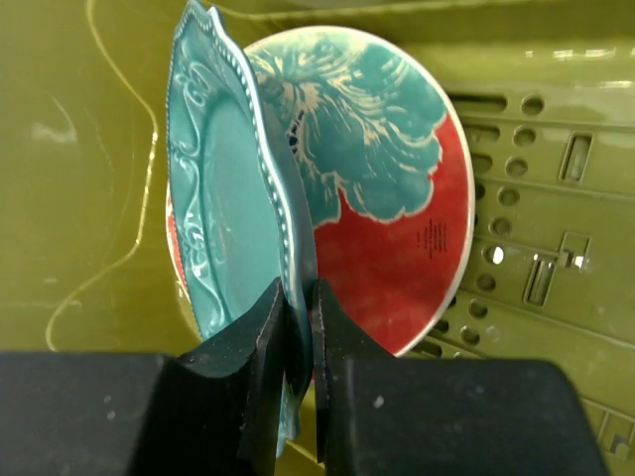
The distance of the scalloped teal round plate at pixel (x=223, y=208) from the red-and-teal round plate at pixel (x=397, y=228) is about 4.0in.
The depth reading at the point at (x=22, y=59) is 8.7in.
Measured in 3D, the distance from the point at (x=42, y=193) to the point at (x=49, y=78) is 2.8in.
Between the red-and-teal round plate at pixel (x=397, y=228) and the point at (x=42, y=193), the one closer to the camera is the red-and-teal round plate at pixel (x=397, y=228).
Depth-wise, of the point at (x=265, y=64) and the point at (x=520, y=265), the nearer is the point at (x=520, y=265).
